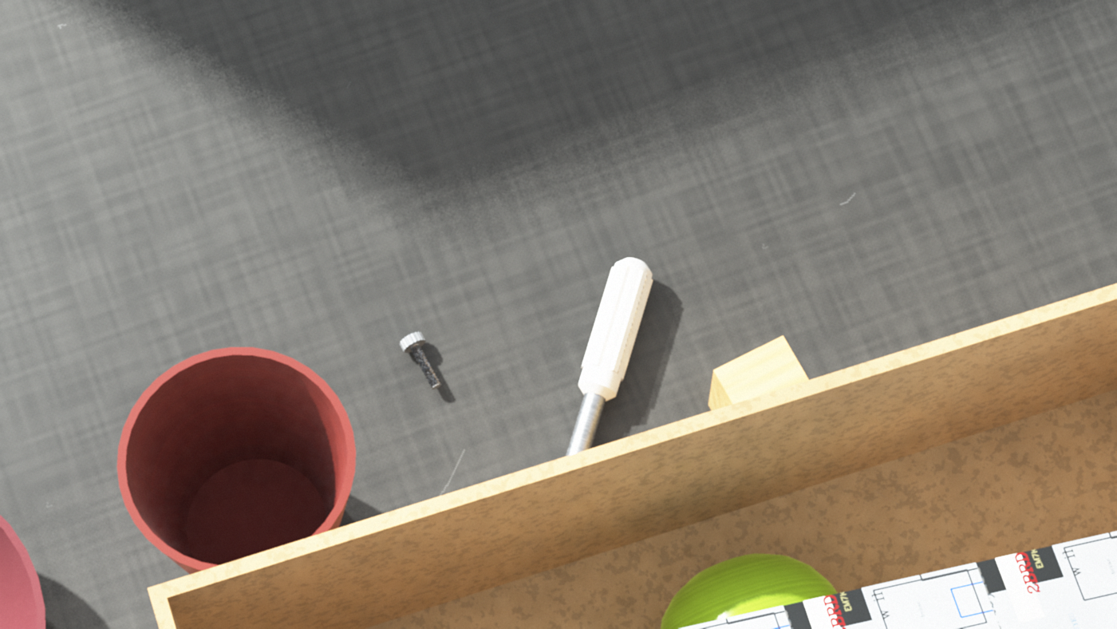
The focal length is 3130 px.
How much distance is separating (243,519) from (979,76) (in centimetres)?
34.6

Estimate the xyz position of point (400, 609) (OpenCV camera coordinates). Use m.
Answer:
(-0.059, 0.110, 1.173)

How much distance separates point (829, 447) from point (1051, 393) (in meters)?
0.10

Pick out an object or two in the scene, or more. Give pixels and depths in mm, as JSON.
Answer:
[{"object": "screwdriver", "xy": [610, 346], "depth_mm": 1207}, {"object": "bolt", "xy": [415, 347], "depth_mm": 1217}]

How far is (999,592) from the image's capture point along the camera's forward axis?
1095 mm

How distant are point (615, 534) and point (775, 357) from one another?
9.0 cm

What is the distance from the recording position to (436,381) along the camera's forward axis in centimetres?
121.2

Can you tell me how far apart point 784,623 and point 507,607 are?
0.14 metres

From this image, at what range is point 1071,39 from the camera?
4.170ft

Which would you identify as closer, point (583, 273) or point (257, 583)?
point (257, 583)

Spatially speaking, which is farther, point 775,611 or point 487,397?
point 487,397

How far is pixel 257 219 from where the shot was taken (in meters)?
1.24

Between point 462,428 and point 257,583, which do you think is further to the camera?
point 462,428

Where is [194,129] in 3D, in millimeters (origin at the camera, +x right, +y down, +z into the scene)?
(-146, -74, 1255)

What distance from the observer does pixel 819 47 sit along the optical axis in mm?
1269

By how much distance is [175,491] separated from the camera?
1.18 meters

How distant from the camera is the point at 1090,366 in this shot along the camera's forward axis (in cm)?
117.4

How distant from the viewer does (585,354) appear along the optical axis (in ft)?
4.01
